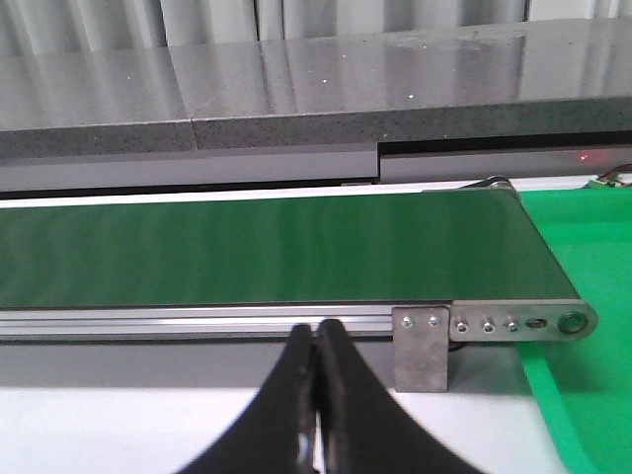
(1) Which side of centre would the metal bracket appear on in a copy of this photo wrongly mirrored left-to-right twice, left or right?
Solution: right
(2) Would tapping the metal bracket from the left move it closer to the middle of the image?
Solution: no
